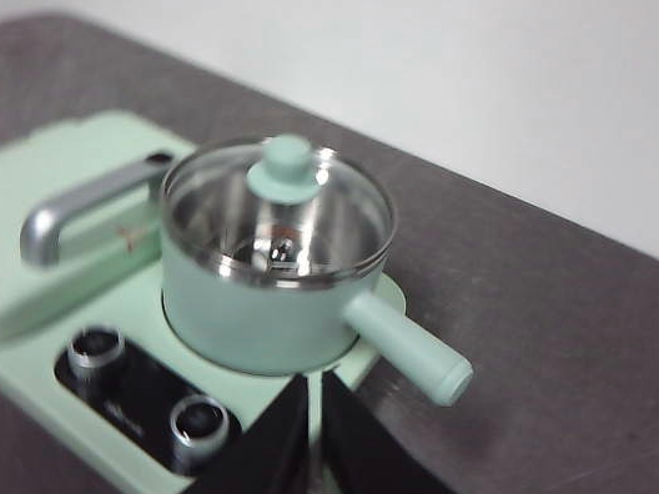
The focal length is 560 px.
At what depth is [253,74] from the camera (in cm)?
87.2

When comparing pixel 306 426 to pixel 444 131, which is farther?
pixel 444 131

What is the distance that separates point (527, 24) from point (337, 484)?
26.50 inches

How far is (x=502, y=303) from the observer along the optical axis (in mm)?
570

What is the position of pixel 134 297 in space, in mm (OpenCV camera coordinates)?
(-143, 37, 408)

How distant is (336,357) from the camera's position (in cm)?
39.4

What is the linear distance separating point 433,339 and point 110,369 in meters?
0.198

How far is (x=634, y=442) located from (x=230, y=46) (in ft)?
2.428

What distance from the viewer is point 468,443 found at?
0.431 metres

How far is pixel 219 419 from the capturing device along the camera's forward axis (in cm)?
32.1

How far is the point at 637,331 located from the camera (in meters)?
0.573

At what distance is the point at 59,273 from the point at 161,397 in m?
0.109

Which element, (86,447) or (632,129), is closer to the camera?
(86,447)

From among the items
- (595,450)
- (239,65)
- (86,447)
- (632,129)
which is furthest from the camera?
(239,65)

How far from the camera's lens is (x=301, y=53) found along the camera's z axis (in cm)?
81.7

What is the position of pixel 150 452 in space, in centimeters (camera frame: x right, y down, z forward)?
(-10.2, 11.7, 31.7)

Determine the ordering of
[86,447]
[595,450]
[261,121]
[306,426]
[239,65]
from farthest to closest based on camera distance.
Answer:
[239,65]
[261,121]
[595,450]
[86,447]
[306,426]

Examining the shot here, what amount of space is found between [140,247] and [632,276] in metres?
0.535

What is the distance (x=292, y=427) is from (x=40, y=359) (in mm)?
314

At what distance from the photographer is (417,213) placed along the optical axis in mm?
673

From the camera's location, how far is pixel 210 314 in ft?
1.148

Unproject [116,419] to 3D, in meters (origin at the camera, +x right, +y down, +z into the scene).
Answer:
(-0.126, 0.102, 0.329)

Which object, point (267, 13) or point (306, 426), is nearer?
point (306, 426)
